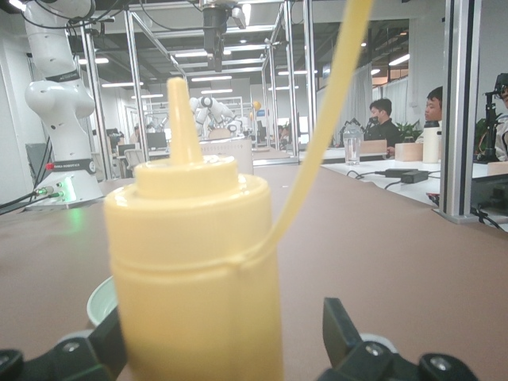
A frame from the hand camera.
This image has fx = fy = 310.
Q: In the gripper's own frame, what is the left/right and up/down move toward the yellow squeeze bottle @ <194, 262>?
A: 0.8 centimetres left, then 4.7 centimetres up.
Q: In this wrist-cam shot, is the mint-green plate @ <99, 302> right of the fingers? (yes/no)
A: No.
